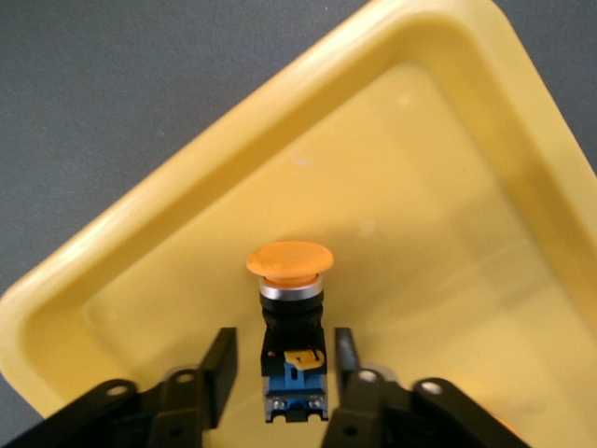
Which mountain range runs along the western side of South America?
The Andes run along the western side of South America.
Find the real distance, not the image one, between the point @ (290,299) and point (334,152).
Approximately 7.2 cm
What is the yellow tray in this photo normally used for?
A tray of this kind is normally used for holding or carrying items.
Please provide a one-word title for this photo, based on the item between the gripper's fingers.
Pushbutton
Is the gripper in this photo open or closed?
The gripper is open.
Please report the distance between the lens and point (311,228).
Approximately 18.1 cm
Quick one: depth of the point @ (290,299)?
Approximately 15.2 cm
point (328,17) or point (246,293) nearer to camera
Point (328,17)
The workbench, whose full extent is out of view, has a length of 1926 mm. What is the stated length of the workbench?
1926 mm
